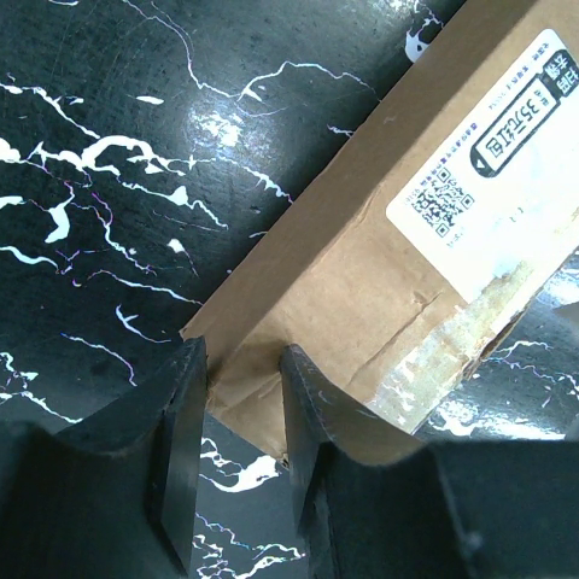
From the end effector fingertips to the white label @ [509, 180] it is four inches.
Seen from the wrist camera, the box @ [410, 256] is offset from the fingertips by two inches to the right.
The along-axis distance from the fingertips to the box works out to one inch.
